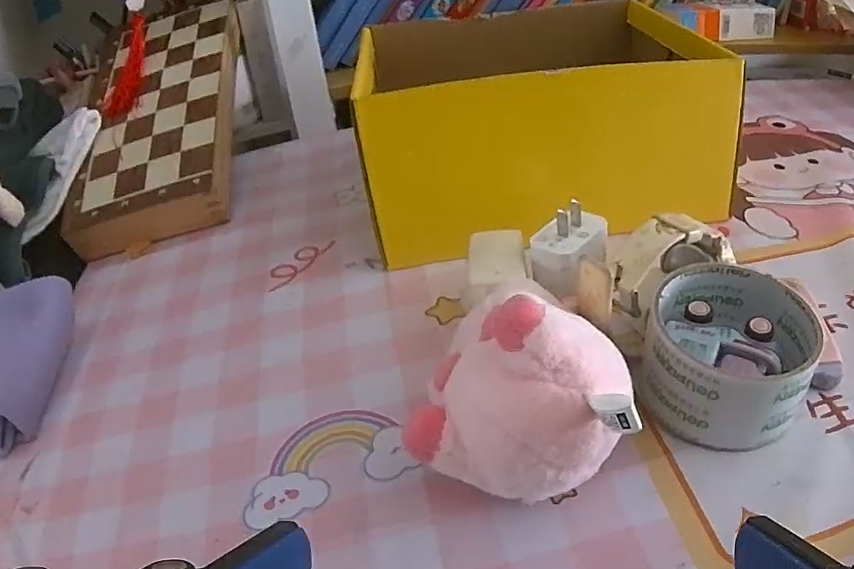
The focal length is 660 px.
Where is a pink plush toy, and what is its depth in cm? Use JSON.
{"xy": [524, 394], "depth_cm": 23.5}
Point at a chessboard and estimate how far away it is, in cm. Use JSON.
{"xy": [160, 114], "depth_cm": 47.9}
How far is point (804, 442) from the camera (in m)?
0.288
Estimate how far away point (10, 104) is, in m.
0.426
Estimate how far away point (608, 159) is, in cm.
38.8
